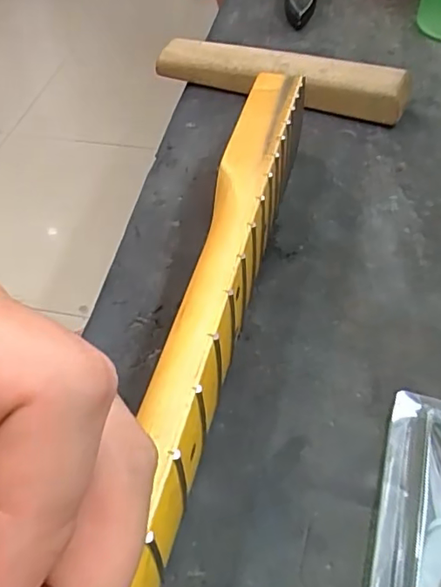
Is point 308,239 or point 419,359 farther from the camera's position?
point 308,239

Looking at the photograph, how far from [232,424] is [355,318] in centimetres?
8.0

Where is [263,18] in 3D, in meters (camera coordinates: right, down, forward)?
(0.038, -0.239, 0.470)

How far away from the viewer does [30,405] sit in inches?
3.86

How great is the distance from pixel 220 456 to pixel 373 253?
13.6 cm

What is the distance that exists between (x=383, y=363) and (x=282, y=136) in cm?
11.8

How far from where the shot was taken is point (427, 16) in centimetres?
43.7

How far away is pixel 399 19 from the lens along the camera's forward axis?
1.519ft

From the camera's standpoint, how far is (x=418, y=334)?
0.26m

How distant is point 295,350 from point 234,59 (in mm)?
229

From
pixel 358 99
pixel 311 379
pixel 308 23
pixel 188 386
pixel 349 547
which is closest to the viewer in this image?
pixel 188 386

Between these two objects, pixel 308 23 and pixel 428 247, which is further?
pixel 308 23

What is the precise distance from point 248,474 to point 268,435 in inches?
0.70

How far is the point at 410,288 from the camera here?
11.09 inches

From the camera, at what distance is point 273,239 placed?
0.30 m

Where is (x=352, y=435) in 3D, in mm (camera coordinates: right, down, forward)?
(54, 58, 234)

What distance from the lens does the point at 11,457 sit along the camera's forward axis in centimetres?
9.9

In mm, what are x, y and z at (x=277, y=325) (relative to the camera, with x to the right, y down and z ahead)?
(27, 15, 268)

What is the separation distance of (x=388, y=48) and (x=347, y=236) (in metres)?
0.21

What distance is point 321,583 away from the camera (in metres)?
0.20

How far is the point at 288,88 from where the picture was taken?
29.4 centimetres

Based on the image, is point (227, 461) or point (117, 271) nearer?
point (227, 461)

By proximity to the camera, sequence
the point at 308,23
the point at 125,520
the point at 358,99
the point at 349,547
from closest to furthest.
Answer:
1. the point at 125,520
2. the point at 349,547
3. the point at 358,99
4. the point at 308,23
